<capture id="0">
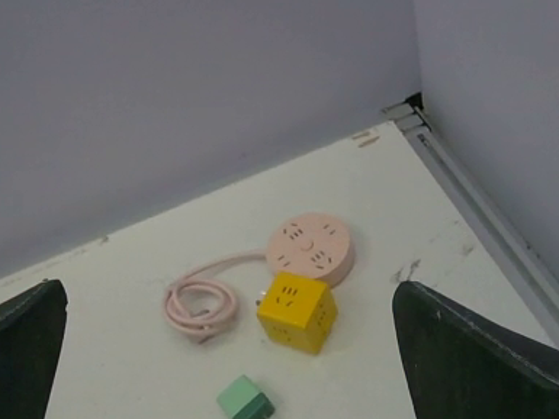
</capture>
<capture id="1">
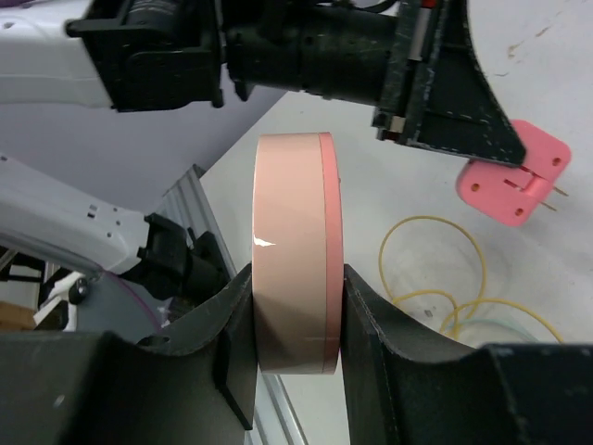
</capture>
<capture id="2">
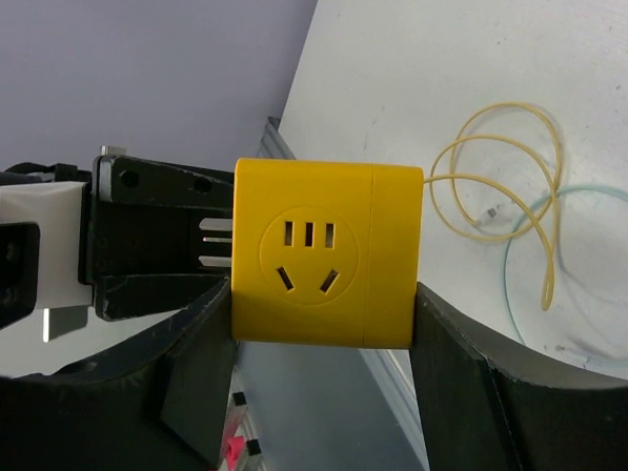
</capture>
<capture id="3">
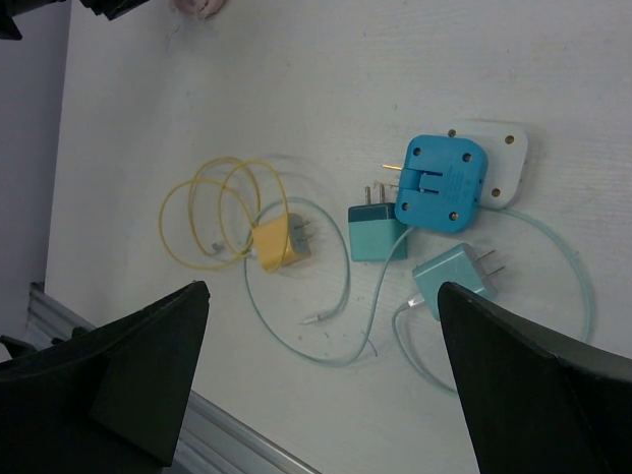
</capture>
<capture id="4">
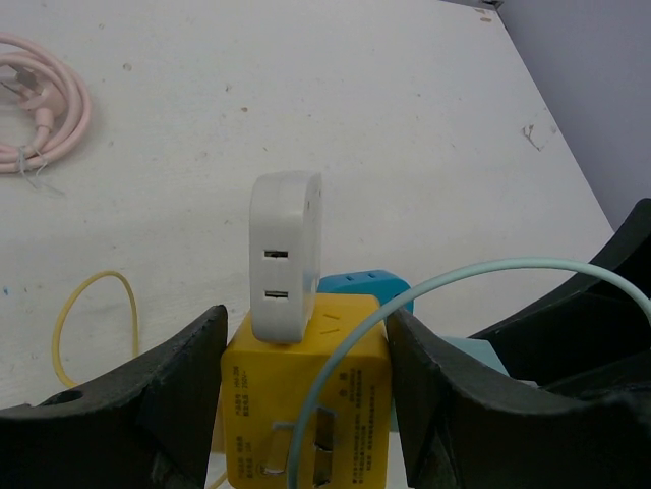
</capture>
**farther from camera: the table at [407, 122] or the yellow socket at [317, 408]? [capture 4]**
the table

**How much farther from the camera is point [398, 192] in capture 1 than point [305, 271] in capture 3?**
6.4 centimeters

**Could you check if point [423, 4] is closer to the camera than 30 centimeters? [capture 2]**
no

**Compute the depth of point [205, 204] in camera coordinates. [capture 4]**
33.8 centimeters

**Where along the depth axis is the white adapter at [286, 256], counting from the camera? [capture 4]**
11.4 centimeters

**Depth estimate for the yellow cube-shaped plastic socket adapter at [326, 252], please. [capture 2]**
12.2 centimeters

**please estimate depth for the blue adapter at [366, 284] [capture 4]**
20.1 centimeters

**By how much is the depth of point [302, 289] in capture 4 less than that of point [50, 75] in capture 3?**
58.7 centimeters

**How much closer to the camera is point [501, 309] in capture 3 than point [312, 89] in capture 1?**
13.3 centimeters

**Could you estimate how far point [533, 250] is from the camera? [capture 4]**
50.7 centimeters

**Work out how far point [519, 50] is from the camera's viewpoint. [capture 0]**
54.5 centimeters

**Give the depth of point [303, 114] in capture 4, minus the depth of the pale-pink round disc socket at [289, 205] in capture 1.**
31.3 centimeters

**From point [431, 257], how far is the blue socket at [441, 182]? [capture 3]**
6.4 centimeters

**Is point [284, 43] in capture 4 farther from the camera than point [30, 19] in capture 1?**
yes

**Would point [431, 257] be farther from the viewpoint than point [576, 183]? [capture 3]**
yes

